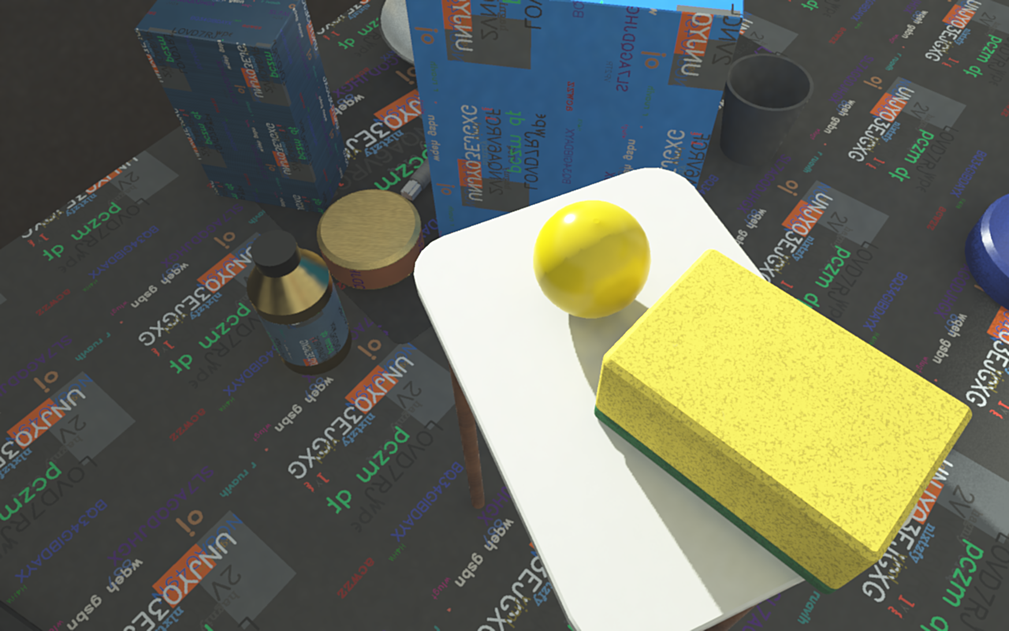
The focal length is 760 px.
i need the depth for pixel (765, 117)
Looks like 63.5 cm.
i need the depth for the can seen at (370, 239)
Looks like 61.1 cm.
i need the depth for the bottle seen at (297, 304)
Looks like 51.4 cm.
i need the depth for the box seen at (250, 97)
Looks like 57.1 cm.
i need the depth for pixel (701, 406)
Looks like 22.3 cm.
i need the depth for the sponge seen at (778, 419)
Looks like 22.1 cm.
I need to know which of pixel (760, 150) and pixel (954, 24) is farther from the camera.
Pixel (954, 24) is further.
Is pixel (462, 528) or pixel (171, 117) the nearer one?
Looks like pixel (462, 528).
